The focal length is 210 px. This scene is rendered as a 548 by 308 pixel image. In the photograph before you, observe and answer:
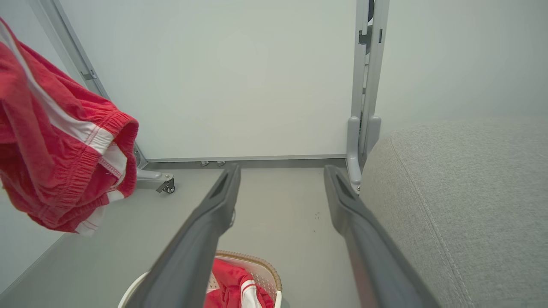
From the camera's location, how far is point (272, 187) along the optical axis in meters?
0.838

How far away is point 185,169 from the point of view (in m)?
1.048

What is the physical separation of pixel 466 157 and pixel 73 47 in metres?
1.144

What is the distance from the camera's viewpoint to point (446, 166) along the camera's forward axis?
0.310m

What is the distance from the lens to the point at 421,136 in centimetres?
38.8

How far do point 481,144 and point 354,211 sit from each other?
38.9cm

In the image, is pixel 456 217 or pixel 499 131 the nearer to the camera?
pixel 456 217

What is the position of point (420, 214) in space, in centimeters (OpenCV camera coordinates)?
(20.0, 8.2, 28.0)

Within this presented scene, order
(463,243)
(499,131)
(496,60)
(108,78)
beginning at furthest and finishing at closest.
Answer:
(108,78) → (496,60) → (499,131) → (463,243)

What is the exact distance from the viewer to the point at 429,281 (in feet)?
0.743

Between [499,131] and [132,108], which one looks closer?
[499,131]

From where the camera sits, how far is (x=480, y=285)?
189mm

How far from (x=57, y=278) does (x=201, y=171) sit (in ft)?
1.979

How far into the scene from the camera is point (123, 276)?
0.618 m

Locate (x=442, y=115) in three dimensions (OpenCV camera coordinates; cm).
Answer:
(55.8, -12.4, 67.6)

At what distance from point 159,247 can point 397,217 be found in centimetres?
70.8

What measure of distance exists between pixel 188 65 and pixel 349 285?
0.824 metres

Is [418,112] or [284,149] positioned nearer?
[418,112]

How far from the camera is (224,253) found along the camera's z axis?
0.460 m

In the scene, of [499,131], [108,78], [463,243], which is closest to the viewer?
[463,243]

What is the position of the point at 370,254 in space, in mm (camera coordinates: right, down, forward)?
(30, 31, 64)

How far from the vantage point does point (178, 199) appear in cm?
86.5

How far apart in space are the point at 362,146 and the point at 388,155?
1.281 ft
